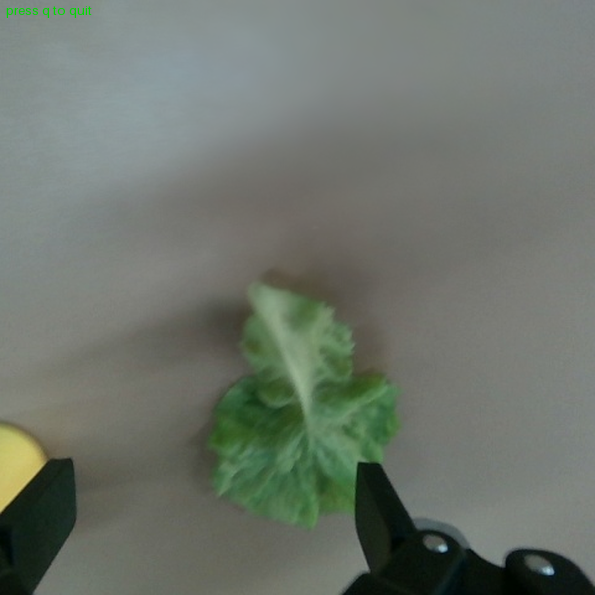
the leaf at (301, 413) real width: 10.7 cm
